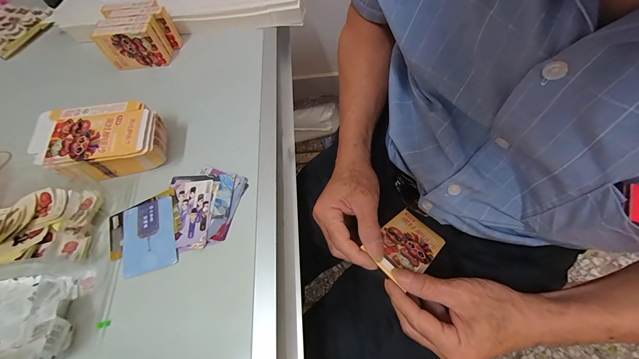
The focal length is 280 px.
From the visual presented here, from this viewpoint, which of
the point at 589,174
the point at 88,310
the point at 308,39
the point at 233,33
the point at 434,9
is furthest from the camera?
the point at 308,39

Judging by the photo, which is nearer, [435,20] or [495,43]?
[495,43]

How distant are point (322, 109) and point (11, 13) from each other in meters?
1.019

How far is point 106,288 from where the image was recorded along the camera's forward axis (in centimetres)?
30.7

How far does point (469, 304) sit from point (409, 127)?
0.190 metres

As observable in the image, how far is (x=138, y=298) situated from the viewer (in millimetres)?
301

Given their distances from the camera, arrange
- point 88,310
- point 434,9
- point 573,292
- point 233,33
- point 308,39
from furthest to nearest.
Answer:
1. point 308,39
2. point 233,33
3. point 88,310
4. point 573,292
5. point 434,9

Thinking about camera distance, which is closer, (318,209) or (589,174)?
(589,174)

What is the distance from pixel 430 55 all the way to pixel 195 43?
1.569 ft

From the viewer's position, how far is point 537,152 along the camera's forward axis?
19.5 centimetres

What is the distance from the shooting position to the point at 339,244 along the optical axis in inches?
11.81

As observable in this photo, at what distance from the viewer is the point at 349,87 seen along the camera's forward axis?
36.9 cm

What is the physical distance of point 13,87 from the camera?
58.0cm

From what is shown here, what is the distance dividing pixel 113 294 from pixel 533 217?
42.8cm

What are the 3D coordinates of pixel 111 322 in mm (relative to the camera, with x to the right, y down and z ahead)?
(-217, 149, 289)

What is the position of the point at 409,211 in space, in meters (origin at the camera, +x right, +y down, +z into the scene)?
(0.121, 0.044, 0.374)

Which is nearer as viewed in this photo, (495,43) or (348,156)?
(495,43)

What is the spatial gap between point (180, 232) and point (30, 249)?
0.169 m

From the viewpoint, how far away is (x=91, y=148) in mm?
335

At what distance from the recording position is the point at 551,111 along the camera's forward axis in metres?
0.175

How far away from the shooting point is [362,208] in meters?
0.303

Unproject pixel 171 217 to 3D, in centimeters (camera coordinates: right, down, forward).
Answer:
(-18.1, 4.7, 33.8)

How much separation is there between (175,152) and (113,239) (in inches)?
5.18
